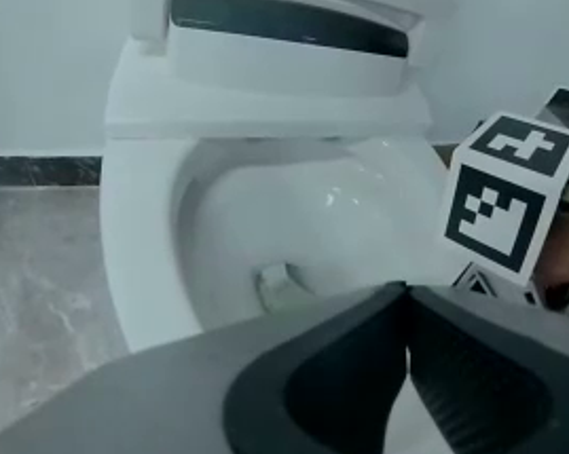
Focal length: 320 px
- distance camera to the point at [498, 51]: 0.664 meters
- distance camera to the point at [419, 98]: 0.421 meters
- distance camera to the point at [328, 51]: 0.331 meters
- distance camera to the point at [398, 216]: 0.437 meters
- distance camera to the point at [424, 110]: 0.420 meters
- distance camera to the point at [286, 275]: 0.554 meters
